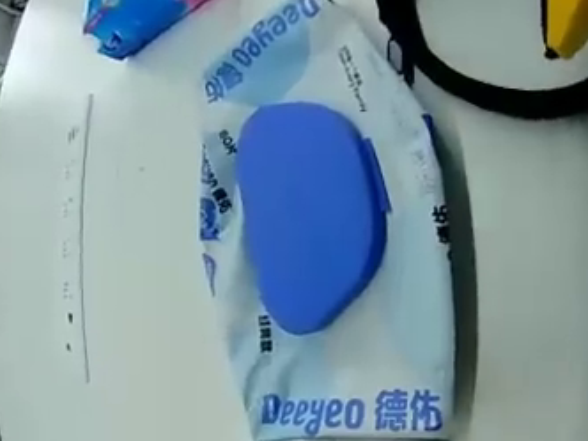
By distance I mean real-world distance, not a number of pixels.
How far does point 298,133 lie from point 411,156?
53 millimetres

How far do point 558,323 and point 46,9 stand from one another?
0.917 m

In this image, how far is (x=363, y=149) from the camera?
5.82 inches

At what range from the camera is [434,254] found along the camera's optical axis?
128 mm

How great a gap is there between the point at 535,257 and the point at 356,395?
93 millimetres

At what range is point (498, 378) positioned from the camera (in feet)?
0.418

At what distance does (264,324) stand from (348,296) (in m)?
0.049

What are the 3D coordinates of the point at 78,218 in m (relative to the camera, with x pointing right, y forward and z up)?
(-0.210, 0.326, 0.010)

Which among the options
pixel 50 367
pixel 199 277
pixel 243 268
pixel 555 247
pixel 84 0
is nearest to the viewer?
pixel 555 247

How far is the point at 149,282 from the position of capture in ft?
0.824

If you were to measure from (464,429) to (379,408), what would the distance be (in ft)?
0.141

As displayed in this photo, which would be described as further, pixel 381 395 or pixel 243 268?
pixel 243 268

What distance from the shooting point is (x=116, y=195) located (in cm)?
28.8

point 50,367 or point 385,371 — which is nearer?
point 385,371

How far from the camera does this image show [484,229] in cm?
14.0

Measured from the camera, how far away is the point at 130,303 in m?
0.264

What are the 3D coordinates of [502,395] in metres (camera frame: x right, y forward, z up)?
(0.088, 0.125, -0.067)

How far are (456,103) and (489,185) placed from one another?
0.039 meters

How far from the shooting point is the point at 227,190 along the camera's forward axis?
0.198 m

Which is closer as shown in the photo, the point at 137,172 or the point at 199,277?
the point at 199,277

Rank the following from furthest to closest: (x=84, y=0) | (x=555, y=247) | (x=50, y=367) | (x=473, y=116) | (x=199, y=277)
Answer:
(x=84, y=0)
(x=50, y=367)
(x=199, y=277)
(x=473, y=116)
(x=555, y=247)

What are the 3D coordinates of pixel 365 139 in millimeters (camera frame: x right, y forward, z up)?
(29, 149, 34)

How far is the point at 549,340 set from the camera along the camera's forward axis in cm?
11.8
